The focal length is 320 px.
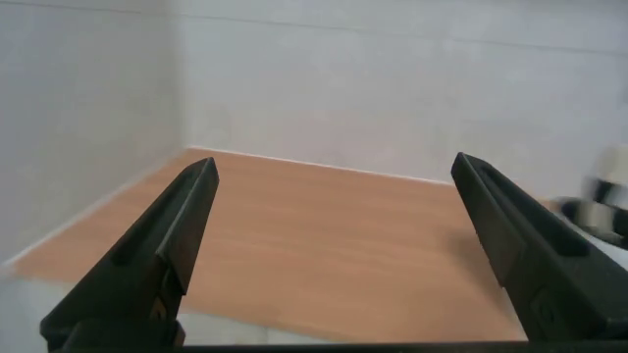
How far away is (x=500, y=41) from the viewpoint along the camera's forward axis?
0.760 m

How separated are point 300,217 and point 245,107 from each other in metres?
0.416

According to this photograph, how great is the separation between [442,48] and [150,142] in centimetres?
79.2

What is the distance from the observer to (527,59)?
2.518 feet

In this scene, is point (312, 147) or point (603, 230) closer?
point (603, 230)

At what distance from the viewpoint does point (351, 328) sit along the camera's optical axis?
470mm

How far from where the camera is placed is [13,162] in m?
0.530

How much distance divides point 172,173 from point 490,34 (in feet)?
2.815

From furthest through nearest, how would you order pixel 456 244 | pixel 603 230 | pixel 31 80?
pixel 456 244, pixel 31 80, pixel 603 230

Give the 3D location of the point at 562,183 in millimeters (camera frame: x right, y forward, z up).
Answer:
(701, 887, -10)

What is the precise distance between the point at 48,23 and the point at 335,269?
659 millimetres

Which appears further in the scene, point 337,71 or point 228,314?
point 337,71

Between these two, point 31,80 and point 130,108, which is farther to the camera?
point 130,108

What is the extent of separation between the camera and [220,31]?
861mm

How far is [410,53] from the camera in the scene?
80.4 cm

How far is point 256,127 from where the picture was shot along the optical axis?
96.9 centimetres

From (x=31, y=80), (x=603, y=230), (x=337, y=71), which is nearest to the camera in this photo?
(x=603, y=230)

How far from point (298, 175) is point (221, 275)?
41.3cm

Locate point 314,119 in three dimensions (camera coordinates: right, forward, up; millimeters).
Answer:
(2, 924, 177)

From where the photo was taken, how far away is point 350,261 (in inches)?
23.55

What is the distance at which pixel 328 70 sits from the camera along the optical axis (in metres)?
0.857

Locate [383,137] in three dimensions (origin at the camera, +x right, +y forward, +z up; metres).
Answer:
(0.199, 0.915, 0.122)

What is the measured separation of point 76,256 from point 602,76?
1.191 metres
